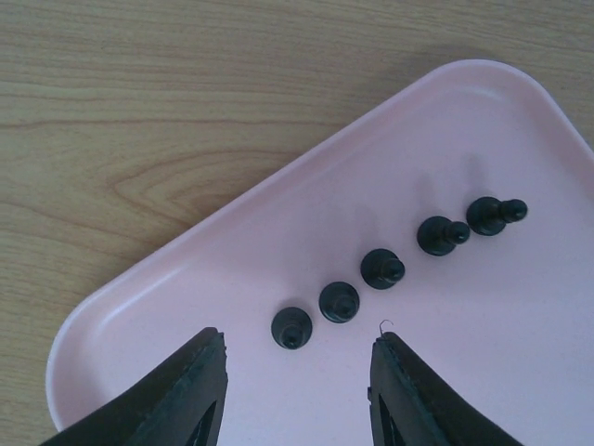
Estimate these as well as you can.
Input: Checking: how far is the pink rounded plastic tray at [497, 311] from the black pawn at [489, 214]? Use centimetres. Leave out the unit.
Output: 4
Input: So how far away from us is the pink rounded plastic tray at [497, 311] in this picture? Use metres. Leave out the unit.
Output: 0.14
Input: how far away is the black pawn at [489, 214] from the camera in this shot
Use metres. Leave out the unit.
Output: 0.14
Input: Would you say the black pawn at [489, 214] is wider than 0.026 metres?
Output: nope
